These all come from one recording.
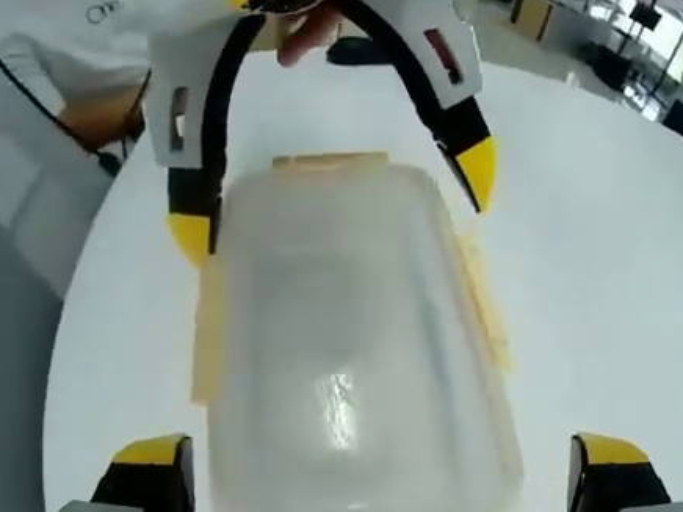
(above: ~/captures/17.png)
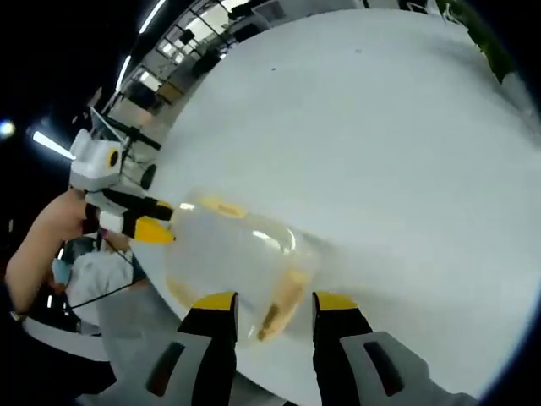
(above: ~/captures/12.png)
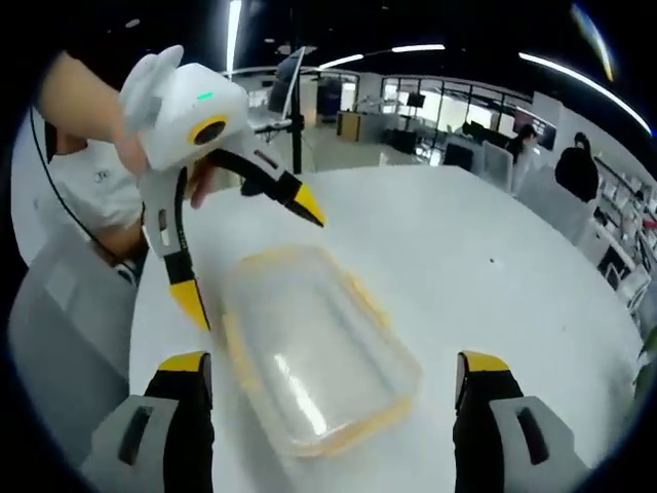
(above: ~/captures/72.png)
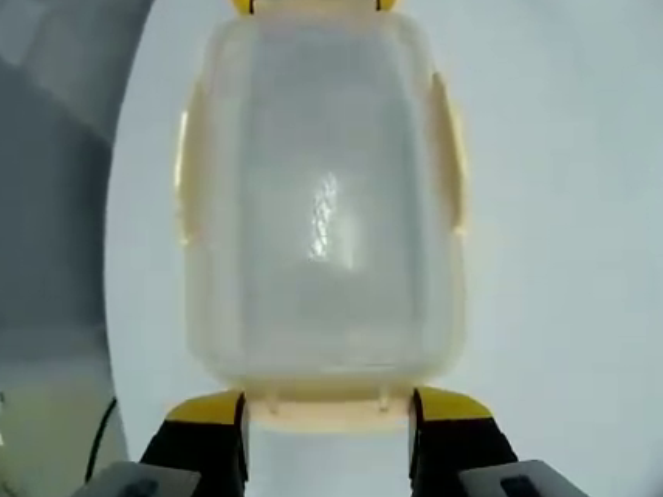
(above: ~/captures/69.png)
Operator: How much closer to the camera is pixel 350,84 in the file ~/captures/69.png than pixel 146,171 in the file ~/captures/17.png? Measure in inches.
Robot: 4.1 inches
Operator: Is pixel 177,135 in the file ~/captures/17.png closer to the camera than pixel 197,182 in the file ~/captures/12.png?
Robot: Yes
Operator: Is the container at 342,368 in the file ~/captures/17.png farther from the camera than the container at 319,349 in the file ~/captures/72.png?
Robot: No
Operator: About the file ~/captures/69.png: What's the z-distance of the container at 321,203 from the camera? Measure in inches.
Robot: Approx. 6.7 inches
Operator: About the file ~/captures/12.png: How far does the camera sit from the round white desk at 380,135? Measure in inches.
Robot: Approx. 7.1 inches
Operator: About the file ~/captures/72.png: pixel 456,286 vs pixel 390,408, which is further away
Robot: Pixel 456,286
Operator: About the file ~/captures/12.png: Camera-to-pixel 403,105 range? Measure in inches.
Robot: Approx. 6.7 inches
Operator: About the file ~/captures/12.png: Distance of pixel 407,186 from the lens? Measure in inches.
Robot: Approx. 6.0 inches
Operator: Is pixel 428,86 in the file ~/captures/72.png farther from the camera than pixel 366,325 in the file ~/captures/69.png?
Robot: Yes
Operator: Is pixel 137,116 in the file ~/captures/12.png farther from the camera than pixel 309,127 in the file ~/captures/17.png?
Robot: Yes
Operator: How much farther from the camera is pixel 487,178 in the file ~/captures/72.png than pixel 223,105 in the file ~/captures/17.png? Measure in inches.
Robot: 59.1 inches
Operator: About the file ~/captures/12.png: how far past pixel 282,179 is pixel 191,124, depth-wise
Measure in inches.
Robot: Approx. 9.9 inches
